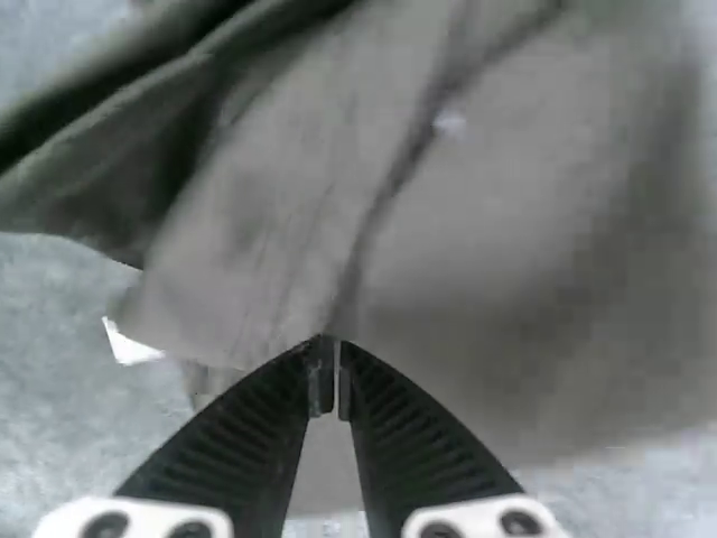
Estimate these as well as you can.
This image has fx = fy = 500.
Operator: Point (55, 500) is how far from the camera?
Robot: Roughly 8.4 inches.
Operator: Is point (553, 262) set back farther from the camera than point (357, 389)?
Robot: Yes.
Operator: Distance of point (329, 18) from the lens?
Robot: Roughly 4.9 inches.
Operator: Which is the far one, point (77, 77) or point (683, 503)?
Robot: Point (683, 503).
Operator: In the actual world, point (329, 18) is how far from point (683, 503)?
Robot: Roughly 8.5 inches.
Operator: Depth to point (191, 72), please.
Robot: Roughly 5.0 inches.
